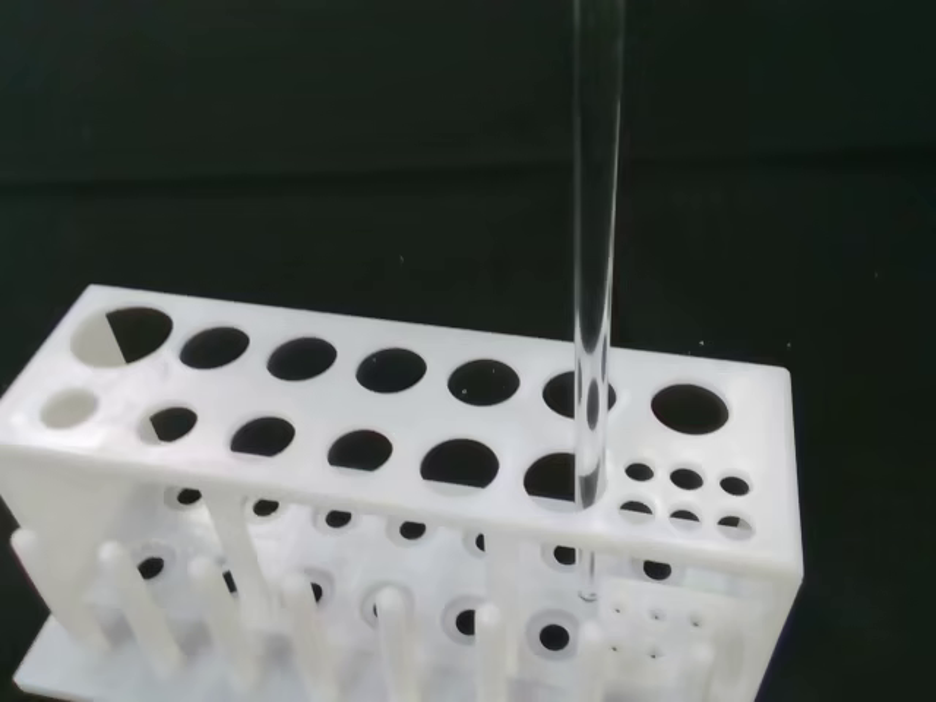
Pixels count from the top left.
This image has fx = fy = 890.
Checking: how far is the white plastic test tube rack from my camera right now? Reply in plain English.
I'd estimate 250 mm.

